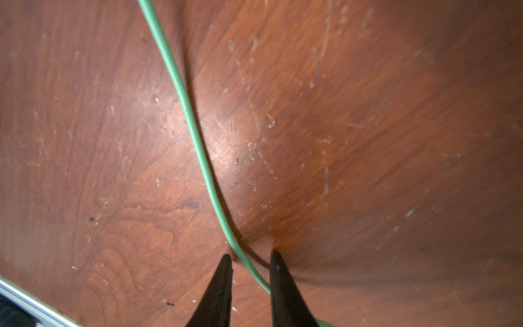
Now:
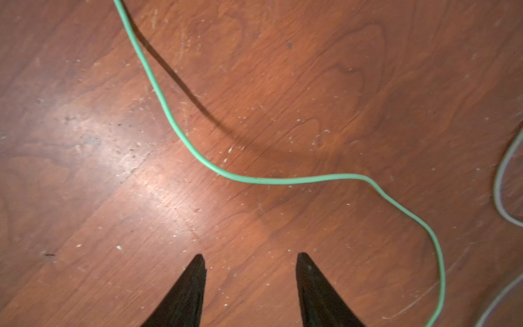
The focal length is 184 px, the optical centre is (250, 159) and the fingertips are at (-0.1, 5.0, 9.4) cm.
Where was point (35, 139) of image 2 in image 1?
[134, 203]
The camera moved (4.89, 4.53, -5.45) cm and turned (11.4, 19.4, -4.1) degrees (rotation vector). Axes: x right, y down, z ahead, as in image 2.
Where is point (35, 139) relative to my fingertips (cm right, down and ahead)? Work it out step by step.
Match in image 1: (134, 203)
Lens distortion: small
Corrected for the turn = (134, 203) rotated by (-11.4, -19.4, 4.1) degrees = (-7, 255)
Disparity in y = 255 - 139 = 116 px
Pixels from centre = 255 - 159 = 96 px
Depth = (focal length * move down - pixels from centre * move ahead) / disparity = (184 * 4.53 - 96 * (-5.45)) / 116 = (833.52 - (-523.2)) / 116 = 1356.72 / 116 = 11.7 cm
Right of the camera = (x - centre x) * depth / focal length = (35 - 250) * 11.7 / 184 = -13.7 cm
Down from the camera = (y - centre y) * depth / focal length = (139 - 159) * 11.7 / 184 = -1.3 cm
From the fingertips = (right, down, depth) - fingertips = (-13.7, -1.3, 11.7) - (-0.1, 5.0, 9.4) = (-13.6, -6.3, 2.3) cm
Between the fingers? no
